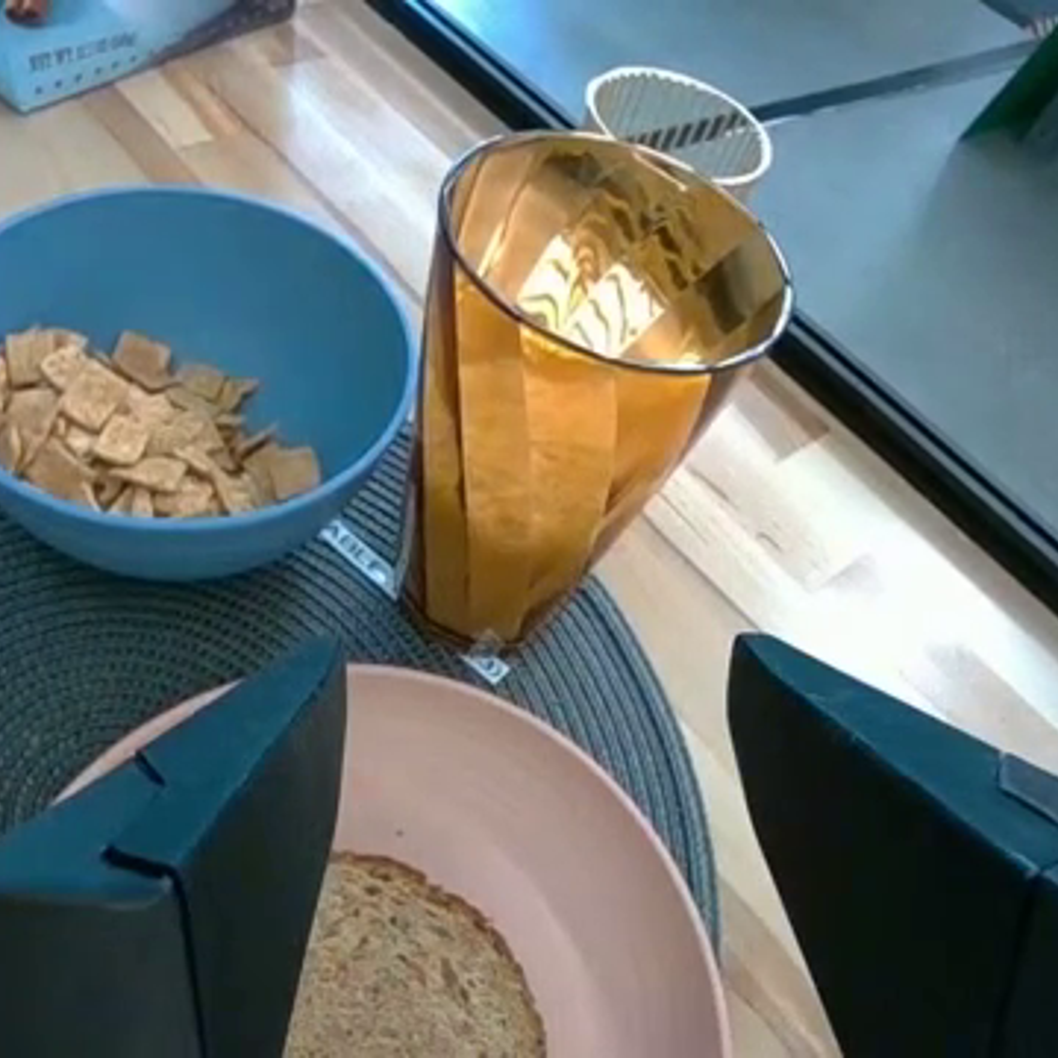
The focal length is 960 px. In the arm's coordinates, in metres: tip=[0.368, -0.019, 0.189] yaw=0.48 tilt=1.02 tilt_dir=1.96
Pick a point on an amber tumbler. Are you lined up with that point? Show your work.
Amber tumbler: at (609, 277)
Spot straight below the gripper: (399, 1014)
Error right in the picture ≈ 0.038 m
Error up in the picture ≈ 0.170 m
Picture right, in the arm's axes = (cos(yaw), sin(yaw)) = (cos(0.48), sin(0.48)) = (0.887, 0.462)
Picture up, in the arm's axes = (-sin(yaw), cos(yaw)) = (-0.462, 0.887)
Move = error right · picture right + error up · picture up = 0.038 · (0.887, 0.462) + 0.170 · (-0.462, 0.887) = (-0.045, 0.168) m
Goal = tip + move = (0.368, -0.019) + (-0.045, 0.168) = (0.323, 0.149) m
Length of the move = √((-0.045)² + 0.168²) = 0.174 m
Lined up (within 0.02 m)? 0.174 ≥ 0.02, so no
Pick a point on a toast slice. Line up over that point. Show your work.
Toast slice: at (412, 985)
Spot straight below the gripper: (399, 1014)
Error right in the picture ≈ 0.003 m
Error up in the picture ≈ 0.008 m
Picture right, in the arm's axes = (cos(yaw), sin(yaw)) = (cos(0.48), sin(0.48)) = (0.887, 0.462)
Picture up, in the arm's axes = (-sin(yaw), cos(yaw)) = (-0.462, 0.887)
Move = error right · picture right + error up · picture up = 0.003 · (0.887, 0.462) + 0.008 · (-0.462, 0.887) = (-0.001, 0.008) m
Goal = tip + move = (0.368, -0.019) + (-0.001, 0.008) = (0.367, -0.011) m
Length of the move = √((-0.001)² + 0.008²) = 0.008 m
Lined up to begin with (within 0.02 m)? 0.008 < 0.02, so yes
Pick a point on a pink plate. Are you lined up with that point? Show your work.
Pink plate: at (480, 797)
Spot straight below the gripper: (399, 1014)
Error right in the picture ≈ 0.022 m
Error up in the picture ≈ 0.063 m
Picture right, in the arm's axes = (cos(yaw), sin(yaw)) = (cos(0.48), sin(0.48)) = (0.887, 0.462)
Picture up, in the arm's axes = (-sin(yaw), cos(yaw)) = (-0.462, 0.887)
Move = error right · picture right + error up · picture up = 0.022 · (0.887, 0.462) + 0.063 · (-0.462, 0.887) = (-0.010, 0.066) m
Goal = tip + move = (0.368, -0.019) + (-0.010, 0.066) = (0.358, 0.047) m
Length of the move = √((-0.010)² + 0.066²) = 0.067 m
Lined up (within 0.02 m)? 0.067 ≥ 0.02, so no
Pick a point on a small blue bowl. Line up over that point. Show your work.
Small blue bowl: at (192, 265)
Spot straight below the gripper: (399, 1014)
Error right in the picture ≈ -0.096 m
Error up in the picture ≈ 0.240 m
Picture right, in the arm's axes = (cos(yaw), sin(yaw)) = (cos(0.48), sin(0.48)) = (0.887, 0.462)
Picture up, in the arm's axes = (-sin(yaw), cos(yaw)) = (-0.462, 0.887)
Move = error right · picture right + error up · picture up = -0.096 · (0.887, 0.462) + 0.240 · (-0.462, 0.887) = (-0.196, 0.169) m
Goal = tip + move = (0.368, -0.019) + (-0.196, 0.169) = (0.172, 0.150) m
Length of the move = √((-0.196)² + 0.169²) = 0.259 m
Lined up to begin with (within 0.02 m)? 0.259 ≥ 0.02, so no
